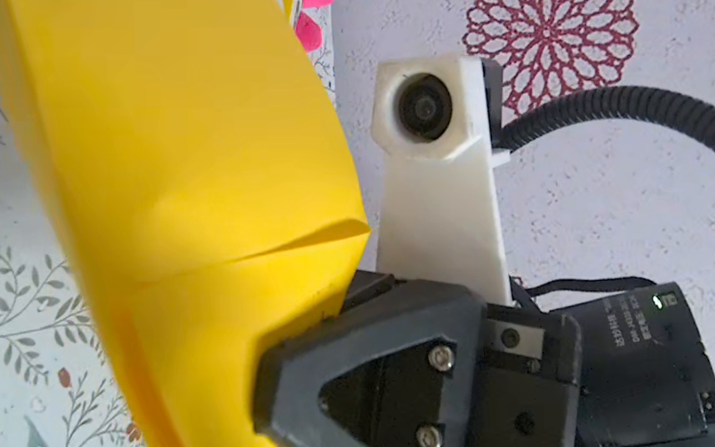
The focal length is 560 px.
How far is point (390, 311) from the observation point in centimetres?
15.0

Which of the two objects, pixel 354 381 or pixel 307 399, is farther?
pixel 354 381

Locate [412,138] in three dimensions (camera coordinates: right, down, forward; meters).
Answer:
(0.017, -0.027, 0.189)

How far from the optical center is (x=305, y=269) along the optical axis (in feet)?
0.420

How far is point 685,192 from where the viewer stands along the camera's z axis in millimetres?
698

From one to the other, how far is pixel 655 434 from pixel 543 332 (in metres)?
0.084

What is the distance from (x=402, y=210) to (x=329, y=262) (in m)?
0.074

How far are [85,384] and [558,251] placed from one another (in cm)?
60.7

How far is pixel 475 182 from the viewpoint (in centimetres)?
19.2

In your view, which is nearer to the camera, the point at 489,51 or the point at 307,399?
the point at 307,399

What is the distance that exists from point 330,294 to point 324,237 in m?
0.016

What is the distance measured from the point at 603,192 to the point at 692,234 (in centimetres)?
10.9

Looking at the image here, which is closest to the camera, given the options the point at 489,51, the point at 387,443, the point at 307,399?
the point at 307,399

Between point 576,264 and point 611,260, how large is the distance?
1.65 inches

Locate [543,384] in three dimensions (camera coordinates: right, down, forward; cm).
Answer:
(5.5, 4.5, 17.4)

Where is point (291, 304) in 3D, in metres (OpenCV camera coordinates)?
(-0.015, 0.017, 0.126)

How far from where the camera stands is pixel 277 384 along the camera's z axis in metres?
0.116

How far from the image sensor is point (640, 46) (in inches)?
27.86

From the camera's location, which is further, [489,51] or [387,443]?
[489,51]

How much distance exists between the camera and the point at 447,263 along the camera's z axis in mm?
203

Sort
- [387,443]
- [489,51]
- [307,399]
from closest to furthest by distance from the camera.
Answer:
[307,399]
[387,443]
[489,51]

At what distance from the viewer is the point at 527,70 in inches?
29.18

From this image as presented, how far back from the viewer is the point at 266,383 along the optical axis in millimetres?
117
